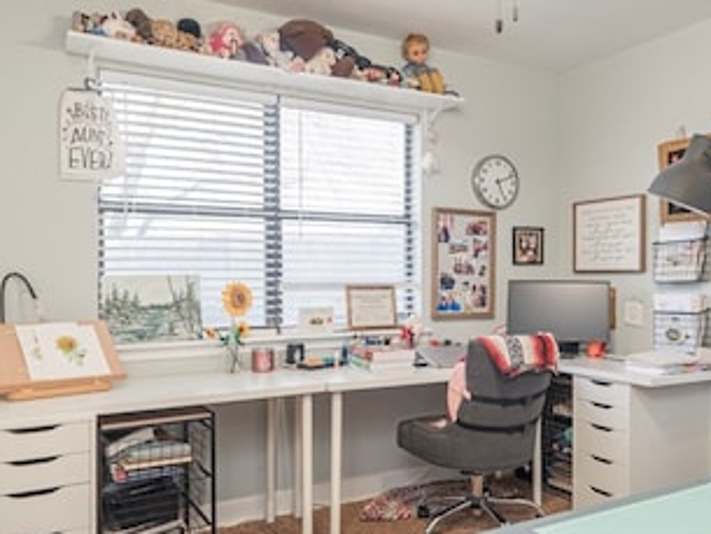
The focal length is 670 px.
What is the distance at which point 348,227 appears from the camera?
12.0ft

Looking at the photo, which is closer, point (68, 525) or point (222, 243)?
point (68, 525)

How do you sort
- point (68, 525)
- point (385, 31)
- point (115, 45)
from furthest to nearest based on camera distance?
point (385, 31) → point (115, 45) → point (68, 525)

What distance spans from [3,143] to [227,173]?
91 centimetres

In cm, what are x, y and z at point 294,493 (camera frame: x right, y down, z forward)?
(-28, 113, 338)

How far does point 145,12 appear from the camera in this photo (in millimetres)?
3175

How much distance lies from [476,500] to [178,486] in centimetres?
130

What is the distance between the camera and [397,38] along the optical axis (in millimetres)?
3670

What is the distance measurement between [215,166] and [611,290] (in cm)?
221

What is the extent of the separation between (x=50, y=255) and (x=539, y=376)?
83.9 inches

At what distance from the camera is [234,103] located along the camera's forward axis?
11.1 feet

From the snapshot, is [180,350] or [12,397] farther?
[180,350]

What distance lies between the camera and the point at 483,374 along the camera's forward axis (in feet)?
8.93

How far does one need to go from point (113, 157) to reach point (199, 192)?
0.40 metres

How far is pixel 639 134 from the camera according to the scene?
3555 mm

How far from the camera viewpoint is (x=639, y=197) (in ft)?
11.6

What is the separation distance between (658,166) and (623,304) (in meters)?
0.78

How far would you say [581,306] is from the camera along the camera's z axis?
11.4 ft

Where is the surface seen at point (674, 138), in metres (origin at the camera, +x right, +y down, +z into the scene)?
(1.66, -0.66, 3.33)

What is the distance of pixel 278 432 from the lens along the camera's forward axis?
3.37 metres

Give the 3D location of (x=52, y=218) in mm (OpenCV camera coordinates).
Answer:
(-1246, -199, 3043)

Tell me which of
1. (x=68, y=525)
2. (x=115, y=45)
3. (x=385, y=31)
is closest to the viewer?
(x=68, y=525)
